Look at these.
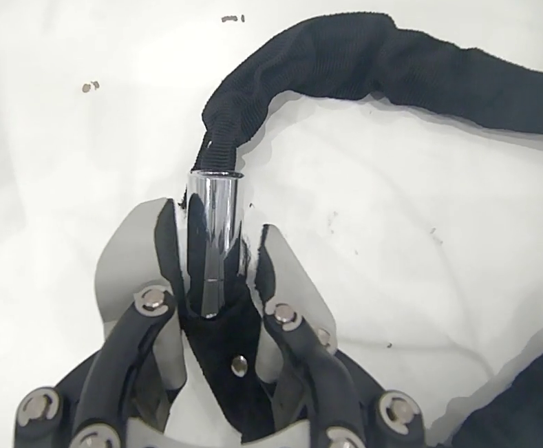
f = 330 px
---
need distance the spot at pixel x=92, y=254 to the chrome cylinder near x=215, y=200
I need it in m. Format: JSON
{"answer_m": 0.075}
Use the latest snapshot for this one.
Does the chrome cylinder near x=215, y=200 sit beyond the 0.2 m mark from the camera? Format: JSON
{"answer": false}
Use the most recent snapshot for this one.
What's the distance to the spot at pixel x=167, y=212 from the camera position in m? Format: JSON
{"answer_m": 0.108}
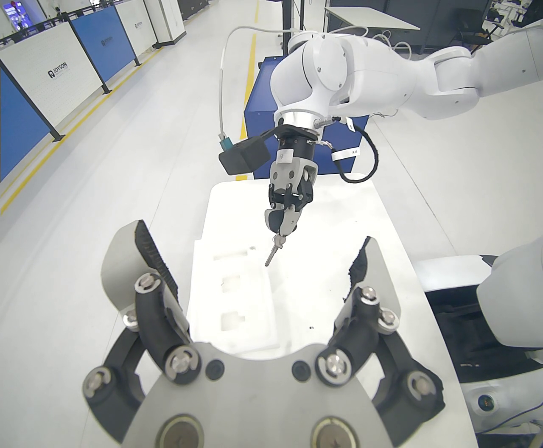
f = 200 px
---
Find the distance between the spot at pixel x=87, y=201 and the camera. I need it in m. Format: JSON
{"answer_m": 1.722}
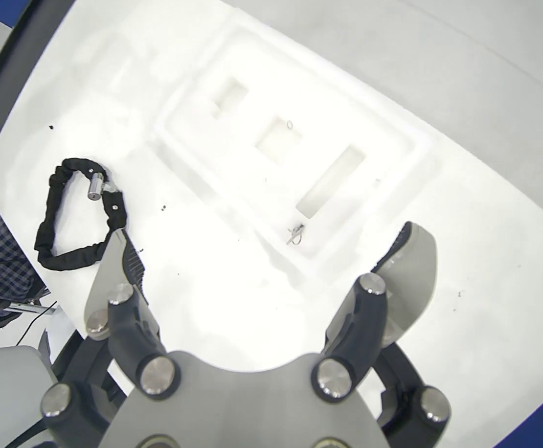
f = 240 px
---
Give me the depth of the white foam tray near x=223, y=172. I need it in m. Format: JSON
{"answer_m": 0.303}
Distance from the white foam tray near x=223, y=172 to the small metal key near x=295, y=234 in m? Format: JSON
{"answer_m": 0.124}
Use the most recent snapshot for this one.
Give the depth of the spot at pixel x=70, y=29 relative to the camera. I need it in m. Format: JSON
{"answer_m": 0.400}
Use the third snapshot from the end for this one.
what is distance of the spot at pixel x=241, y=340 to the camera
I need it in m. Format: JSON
{"answer_m": 0.111}
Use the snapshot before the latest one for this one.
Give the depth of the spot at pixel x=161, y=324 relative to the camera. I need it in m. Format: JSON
{"answer_m": 0.072}
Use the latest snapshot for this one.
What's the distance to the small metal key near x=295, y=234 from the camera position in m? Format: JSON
{"answer_m": 0.286}
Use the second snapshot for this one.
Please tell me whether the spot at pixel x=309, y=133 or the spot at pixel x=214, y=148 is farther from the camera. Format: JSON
{"answer": "spot at pixel x=214, y=148"}
